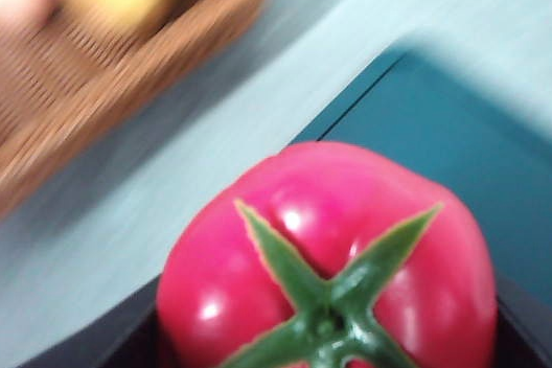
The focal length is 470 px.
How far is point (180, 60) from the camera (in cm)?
30.0
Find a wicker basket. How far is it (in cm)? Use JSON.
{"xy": [58, 87], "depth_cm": 31.5}
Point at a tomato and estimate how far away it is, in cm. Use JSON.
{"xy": [331, 199], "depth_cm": 8.3}
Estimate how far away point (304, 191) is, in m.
0.085
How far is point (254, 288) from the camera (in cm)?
7.7
